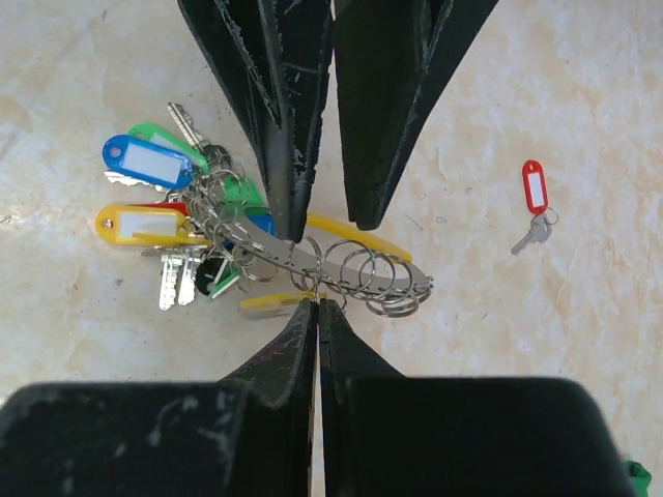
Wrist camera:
By my estimate, point (604, 359) is 403mm from the camera.
The segment joining point (37, 258) and point (420, 44) has a length of 220mm.
Point (628, 438) has a depth from the camera of 418mm.
The picture puts point (37, 258) at a depth of 213mm.
Seen from the camera, point (420, 44) lies at a depth of 92mm.
Point (472, 233) is at a depth of 333mm.
Point (511, 318) is at a depth of 350mm.
Measured in 3D, the distance from point (511, 318) to point (428, 237) is 112mm.
